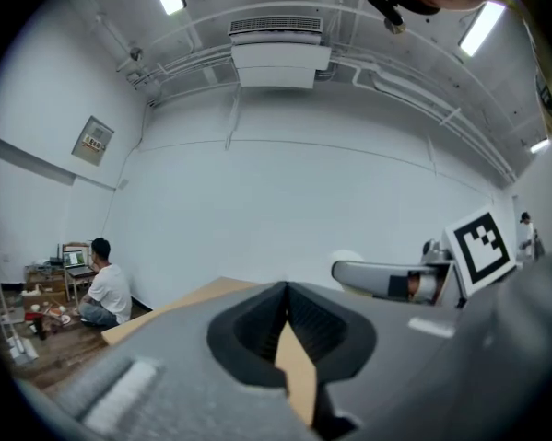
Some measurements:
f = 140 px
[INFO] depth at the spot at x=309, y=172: 46.4 in
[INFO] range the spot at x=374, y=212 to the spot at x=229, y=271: 54.8 in
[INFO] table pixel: x=180, y=302
